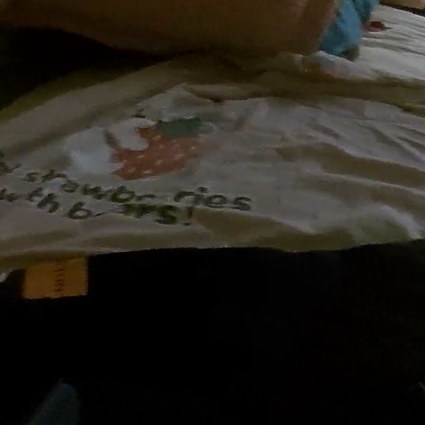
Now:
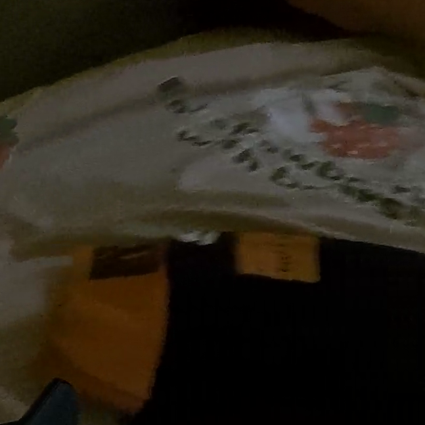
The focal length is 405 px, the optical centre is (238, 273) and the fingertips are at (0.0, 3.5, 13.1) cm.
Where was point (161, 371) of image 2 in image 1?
out of view
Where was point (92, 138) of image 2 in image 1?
out of view
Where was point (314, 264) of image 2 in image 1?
[84, 279]
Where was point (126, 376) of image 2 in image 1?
out of view
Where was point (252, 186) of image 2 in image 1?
[49, 225]
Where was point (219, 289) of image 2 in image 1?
[7, 314]
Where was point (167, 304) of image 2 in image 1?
out of view
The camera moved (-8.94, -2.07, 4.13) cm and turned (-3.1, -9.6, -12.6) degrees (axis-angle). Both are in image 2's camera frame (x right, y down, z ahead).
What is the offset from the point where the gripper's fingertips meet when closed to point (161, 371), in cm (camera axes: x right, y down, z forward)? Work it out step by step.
Same point in image 1: out of view, so can't triangulate
Estimated depth ~ 15.7 cm
Right of the camera ~ -3.1 cm
Down from the camera ~ 3.9 cm
From the fingertips = (right, down, depth) - fingertips = (-3.1, 3.9, 15.7) - (0.0, 3.5, 13.1) = (-3.1, 0.4, 2.6) cm
Would the fingertips close on that exact spot? no
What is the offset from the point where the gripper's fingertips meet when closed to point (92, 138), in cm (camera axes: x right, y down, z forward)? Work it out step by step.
Same point in image 1: out of view, so can't triangulate
Estimated depth ~ 25.8 cm
Right of the camera ~ -10.1 cm
Down from the camera ~ -9.3 cm
From the fingertips = (right, down, depth) - fingertips = (-10.1, -9.3, 25.8) - (0.0, 3.5, 13.1) = (-10.1, -12.8, 12.7) cm
Would the fingertips close on that exact spot? no
